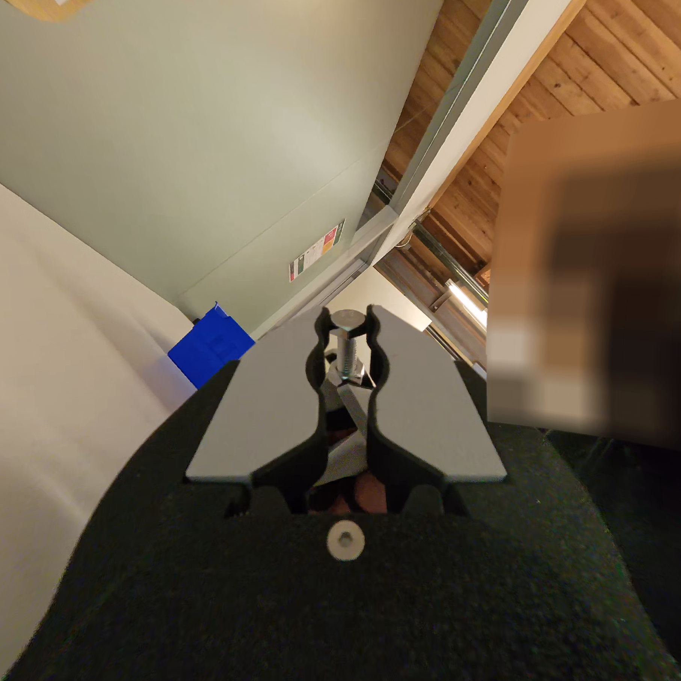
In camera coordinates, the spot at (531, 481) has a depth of 6.3 centimetres.
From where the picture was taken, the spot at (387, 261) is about 386.7 centimetres away.
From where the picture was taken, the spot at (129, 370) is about 28.7 centimetres away.
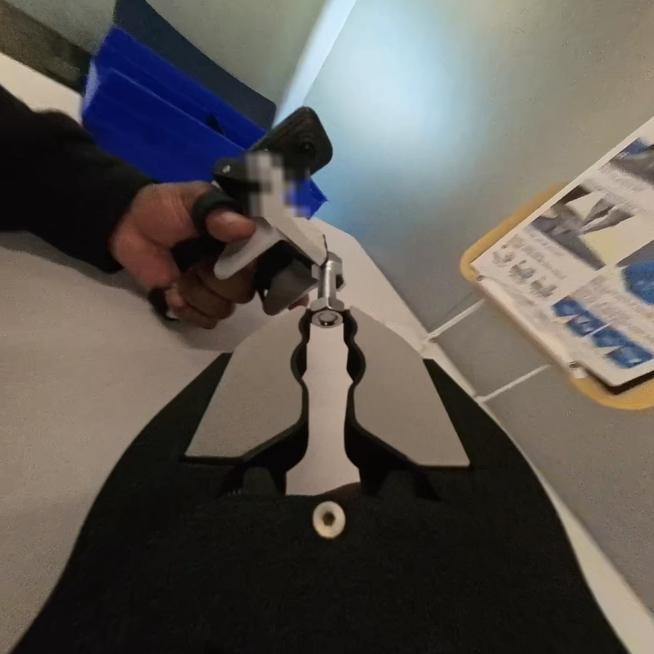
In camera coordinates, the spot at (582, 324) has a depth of 38.9 centimetres.
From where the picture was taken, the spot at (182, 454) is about 6.2 centimetres away.
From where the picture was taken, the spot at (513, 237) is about 47.4 centimetres away.
